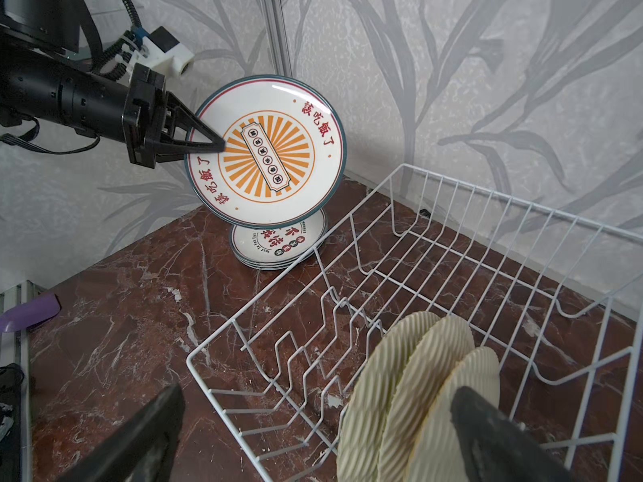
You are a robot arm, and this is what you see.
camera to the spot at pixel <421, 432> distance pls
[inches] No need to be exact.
7in
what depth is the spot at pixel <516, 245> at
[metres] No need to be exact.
0.49m
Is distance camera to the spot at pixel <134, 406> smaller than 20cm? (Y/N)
N
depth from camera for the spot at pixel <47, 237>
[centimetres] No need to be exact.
57cm
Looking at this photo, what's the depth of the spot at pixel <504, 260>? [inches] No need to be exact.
19in
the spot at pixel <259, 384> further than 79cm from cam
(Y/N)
N
